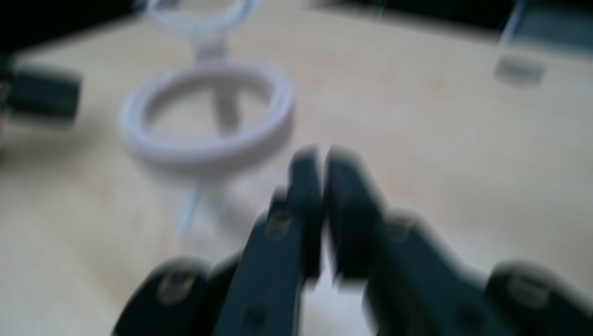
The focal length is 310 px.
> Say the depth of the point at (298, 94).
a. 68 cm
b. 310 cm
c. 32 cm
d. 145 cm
c
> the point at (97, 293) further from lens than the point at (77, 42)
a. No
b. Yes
a
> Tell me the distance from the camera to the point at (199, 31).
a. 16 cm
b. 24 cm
a
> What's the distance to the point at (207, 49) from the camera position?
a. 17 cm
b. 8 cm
a
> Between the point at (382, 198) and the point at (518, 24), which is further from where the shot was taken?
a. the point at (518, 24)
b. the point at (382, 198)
a
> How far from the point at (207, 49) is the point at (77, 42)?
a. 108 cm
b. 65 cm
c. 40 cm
c
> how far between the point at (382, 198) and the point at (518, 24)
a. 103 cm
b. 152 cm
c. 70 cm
b
